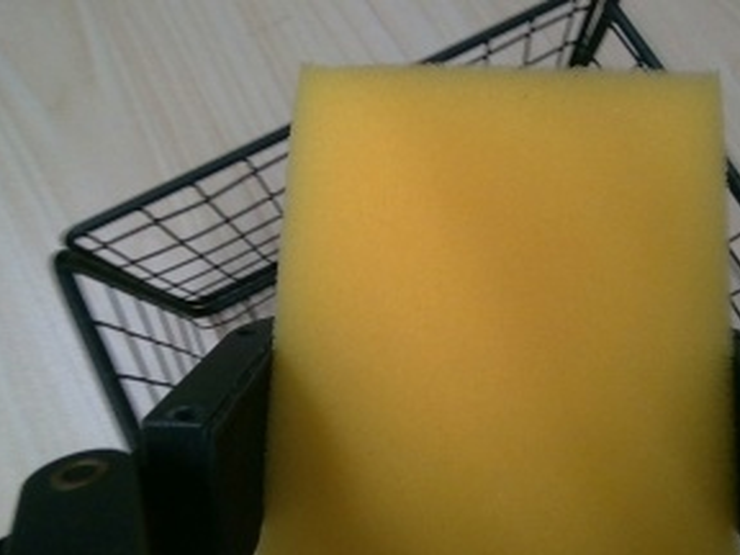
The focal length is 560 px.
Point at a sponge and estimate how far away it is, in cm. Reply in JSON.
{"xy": [504, 335], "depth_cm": 8.1}
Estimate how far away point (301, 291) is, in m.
0.083
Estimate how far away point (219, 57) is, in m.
0.217
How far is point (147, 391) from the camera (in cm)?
19.1
